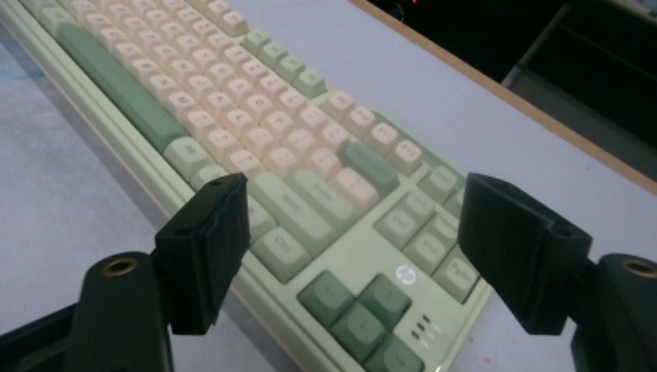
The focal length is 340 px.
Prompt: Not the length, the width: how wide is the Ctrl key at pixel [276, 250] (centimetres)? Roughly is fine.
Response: 2 centimetres

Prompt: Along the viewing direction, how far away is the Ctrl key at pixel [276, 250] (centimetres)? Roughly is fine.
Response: 15 centimetres

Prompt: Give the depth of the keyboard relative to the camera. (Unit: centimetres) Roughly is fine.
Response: 20 centimetres

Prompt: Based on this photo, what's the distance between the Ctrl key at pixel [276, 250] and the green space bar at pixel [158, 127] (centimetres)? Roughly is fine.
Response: 9 centimetres

